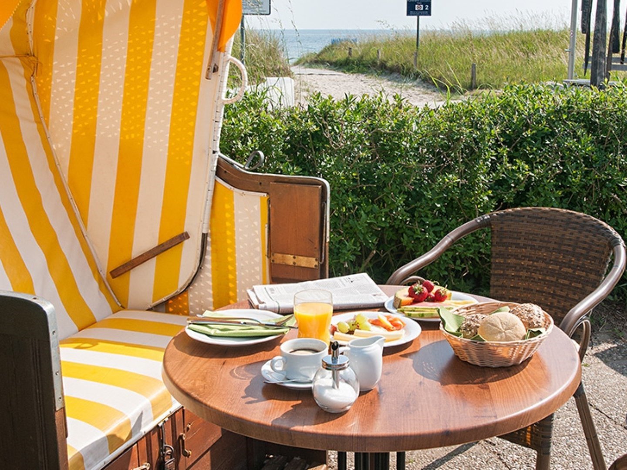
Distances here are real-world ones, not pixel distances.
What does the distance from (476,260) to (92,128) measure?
2.20 meters

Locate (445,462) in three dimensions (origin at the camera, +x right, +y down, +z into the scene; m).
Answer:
(0.51, 0.88, 2.55)

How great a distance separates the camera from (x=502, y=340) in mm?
1466

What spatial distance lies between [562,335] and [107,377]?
1.34 meters

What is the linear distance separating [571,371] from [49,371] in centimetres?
119

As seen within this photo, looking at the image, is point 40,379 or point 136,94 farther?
point 136,94

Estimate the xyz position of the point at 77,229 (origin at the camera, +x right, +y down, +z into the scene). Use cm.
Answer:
(-99, -2, 275)

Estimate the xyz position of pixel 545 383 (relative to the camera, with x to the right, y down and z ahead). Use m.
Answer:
(0.51, 0.32, 1.44)

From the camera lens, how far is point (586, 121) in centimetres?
379

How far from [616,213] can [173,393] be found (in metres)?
3.20

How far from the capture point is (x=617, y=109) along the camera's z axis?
12.3 ft

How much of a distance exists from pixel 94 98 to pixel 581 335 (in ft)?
6.75

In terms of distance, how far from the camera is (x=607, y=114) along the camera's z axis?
12.3 ft

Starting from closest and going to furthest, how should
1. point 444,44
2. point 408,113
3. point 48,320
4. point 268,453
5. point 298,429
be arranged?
point 298,429 → point 48,320 → point 268,453 → point 408,113 → point 444,44

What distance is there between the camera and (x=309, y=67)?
19.5 meters

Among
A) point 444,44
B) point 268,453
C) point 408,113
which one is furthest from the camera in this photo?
point 444,44

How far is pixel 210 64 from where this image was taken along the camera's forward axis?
97.1 inches

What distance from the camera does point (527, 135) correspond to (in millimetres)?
3678

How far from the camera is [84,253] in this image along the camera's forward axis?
2756mm

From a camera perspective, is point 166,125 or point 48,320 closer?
point 48,320

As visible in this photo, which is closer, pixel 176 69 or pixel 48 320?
pixel 48 320

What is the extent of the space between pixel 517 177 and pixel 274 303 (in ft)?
7.07

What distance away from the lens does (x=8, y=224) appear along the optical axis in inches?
96.5
